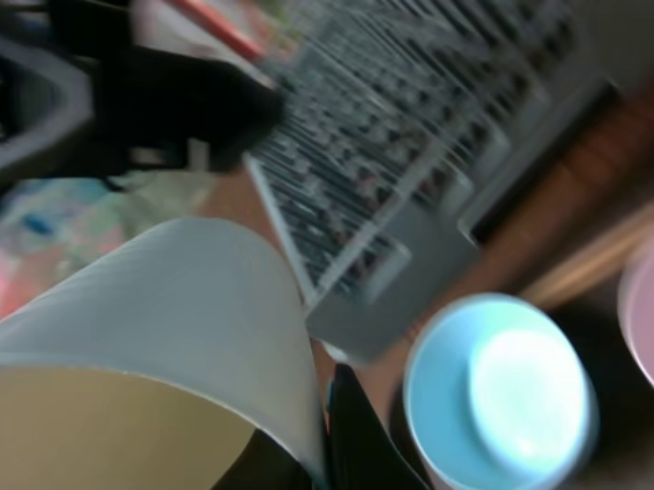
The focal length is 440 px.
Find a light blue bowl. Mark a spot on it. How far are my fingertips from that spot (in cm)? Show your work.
Where the fingertips would meet: at (309, 405), depth ≈ 9.5 cm
Light blue bowl: at (485, 315), depth ≈ 30.5 cm
Forward = object depth - fingertip depth = 30.5 - 9.5 = 21.0 cm
Right of the fingertips ≈ 12.1 cm
Down from the fingertips ≈ 1.5 cm
Straight-line distance = sqrt(forward^2 + right^2 + down^2) = sqrt(21.0^2 + 12.1^2 + 1.5^2) = 24.3 cm
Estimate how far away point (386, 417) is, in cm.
38.1
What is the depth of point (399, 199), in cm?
32.6
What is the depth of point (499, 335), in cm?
31.6
